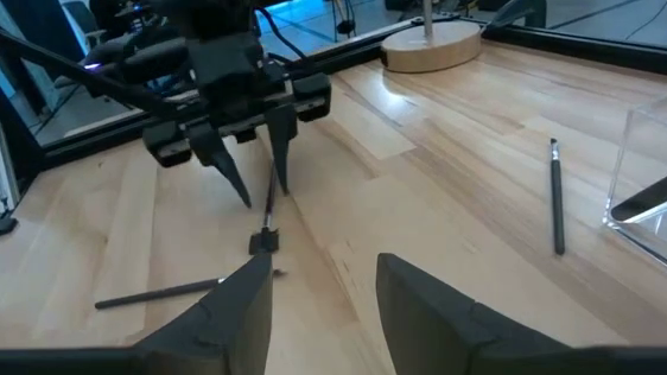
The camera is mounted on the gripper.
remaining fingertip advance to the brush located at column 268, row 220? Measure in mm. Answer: Close to 219 millimetres.
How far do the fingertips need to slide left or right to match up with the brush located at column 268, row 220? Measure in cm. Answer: Estimate: 3.1 centimetres to the left.
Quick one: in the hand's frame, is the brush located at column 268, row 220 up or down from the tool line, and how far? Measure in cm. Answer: It's 7.8 centimetres down in the gripper's frame.
